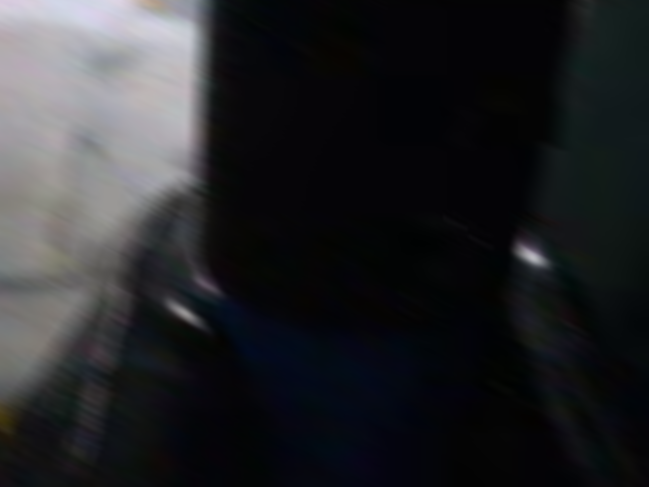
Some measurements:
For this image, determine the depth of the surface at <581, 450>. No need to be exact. 0.06 m.
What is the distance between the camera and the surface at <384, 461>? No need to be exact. 0.07 m.
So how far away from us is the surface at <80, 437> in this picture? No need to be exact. 0.06 m.
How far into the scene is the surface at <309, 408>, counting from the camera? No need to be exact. 0.07 m.
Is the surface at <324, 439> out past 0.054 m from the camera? Yes.
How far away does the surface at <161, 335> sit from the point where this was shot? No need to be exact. 0.06 m.
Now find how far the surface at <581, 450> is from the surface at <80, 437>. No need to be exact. 0.03 m.
